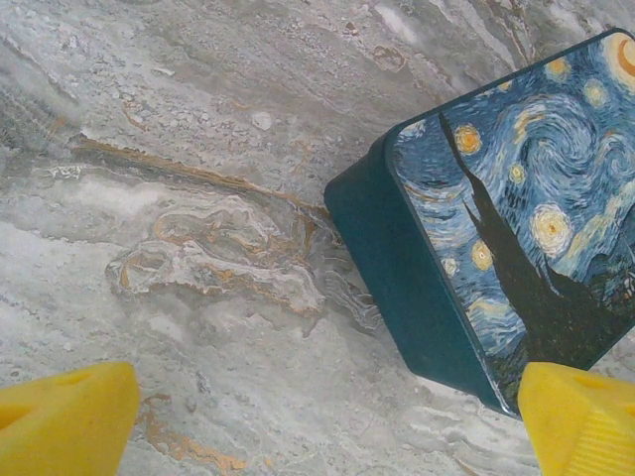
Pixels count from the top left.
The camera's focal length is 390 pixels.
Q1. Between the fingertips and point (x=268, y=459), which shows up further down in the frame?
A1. Point (x=268, y=459) is further down in the frame.

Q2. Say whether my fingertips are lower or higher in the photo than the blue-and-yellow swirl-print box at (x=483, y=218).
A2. The fingertips are lower in the photo.

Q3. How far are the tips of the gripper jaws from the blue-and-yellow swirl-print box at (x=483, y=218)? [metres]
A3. Close to 0.099 m.

